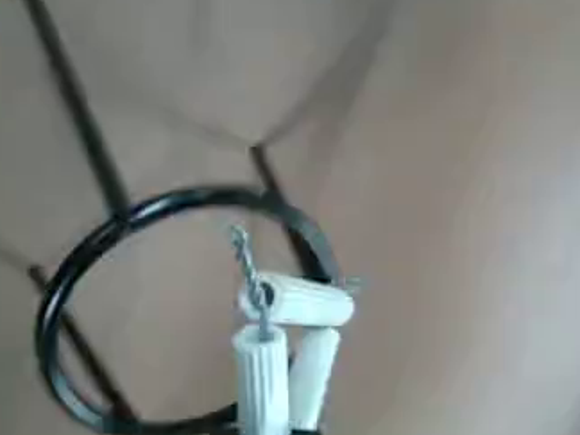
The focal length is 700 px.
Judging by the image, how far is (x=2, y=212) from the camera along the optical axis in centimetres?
28.0

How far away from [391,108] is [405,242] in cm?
8.2

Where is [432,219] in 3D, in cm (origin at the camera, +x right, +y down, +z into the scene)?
(7.7, 0.1, 37.6)

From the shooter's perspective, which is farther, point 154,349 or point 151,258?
point 154,349

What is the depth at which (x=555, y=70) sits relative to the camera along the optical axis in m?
0.36

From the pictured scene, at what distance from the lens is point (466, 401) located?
0.48 m

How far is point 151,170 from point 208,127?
3.0 centimetres

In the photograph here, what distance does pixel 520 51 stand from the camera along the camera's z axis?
1.124 ft

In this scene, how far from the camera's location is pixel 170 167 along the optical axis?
29.9 centimetres

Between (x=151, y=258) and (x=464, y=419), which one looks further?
(x=464, y=419)

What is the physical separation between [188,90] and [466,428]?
33.8 centimetres

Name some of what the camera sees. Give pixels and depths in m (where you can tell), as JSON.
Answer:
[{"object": "clay triangle", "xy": [265, 376], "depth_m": 0.142}, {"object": "tripod ring", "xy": [117, 321]}]

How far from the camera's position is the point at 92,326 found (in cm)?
32.4

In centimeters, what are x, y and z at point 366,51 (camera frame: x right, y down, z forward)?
(3.4, -7.3, 30.9)

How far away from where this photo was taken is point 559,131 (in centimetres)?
38.1

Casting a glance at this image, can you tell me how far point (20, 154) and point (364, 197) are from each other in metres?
0.16

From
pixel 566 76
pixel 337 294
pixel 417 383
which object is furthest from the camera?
pixel 417 383

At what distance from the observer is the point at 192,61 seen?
28.0cm
